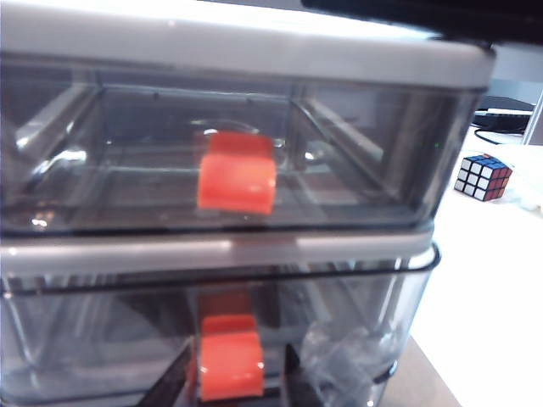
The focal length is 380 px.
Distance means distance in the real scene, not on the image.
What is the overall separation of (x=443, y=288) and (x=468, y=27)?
0.394 m

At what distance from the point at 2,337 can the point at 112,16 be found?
0.087 metres

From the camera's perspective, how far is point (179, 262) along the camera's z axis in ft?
0.324

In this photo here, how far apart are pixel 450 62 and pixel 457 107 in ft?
0.041

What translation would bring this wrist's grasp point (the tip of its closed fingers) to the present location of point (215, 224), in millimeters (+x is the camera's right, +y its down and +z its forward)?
(-8, -33, 8)

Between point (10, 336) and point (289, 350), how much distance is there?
0.247ft

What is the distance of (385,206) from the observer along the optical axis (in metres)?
0.115

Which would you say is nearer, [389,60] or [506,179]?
[389,60]

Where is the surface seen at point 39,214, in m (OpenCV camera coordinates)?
(-0.058, 0.002, 0.094)

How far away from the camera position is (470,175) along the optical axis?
60.4cm

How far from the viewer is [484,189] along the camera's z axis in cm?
59.1

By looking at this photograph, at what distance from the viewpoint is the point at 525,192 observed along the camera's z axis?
642 millimetres

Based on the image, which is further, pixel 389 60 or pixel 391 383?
pixel 391 383

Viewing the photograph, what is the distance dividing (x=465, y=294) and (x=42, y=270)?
43.5 cm

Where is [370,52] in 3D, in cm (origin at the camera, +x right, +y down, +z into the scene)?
(2.1, -3.5, 9.0)

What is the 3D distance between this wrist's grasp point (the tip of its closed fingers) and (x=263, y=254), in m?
0.027

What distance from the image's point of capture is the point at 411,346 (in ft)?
0.732

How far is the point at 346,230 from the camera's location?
11.2cm

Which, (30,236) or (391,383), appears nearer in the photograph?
(30,236)

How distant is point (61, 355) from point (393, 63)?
11.9 centimetres

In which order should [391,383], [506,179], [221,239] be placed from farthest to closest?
[506,179] > [391,383] > [221,239]

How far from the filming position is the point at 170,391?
0.078 meters

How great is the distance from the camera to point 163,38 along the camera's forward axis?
0.259ft

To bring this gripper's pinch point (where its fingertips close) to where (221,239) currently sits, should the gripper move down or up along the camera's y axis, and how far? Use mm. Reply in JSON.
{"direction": "up", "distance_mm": 29}

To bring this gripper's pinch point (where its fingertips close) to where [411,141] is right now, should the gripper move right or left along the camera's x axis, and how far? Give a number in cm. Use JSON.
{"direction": "right", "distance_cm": 4.6}

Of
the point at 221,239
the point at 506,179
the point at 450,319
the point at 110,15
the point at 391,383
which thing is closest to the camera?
the point at 110,15

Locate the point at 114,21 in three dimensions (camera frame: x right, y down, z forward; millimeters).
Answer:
(-32, -36, 76)
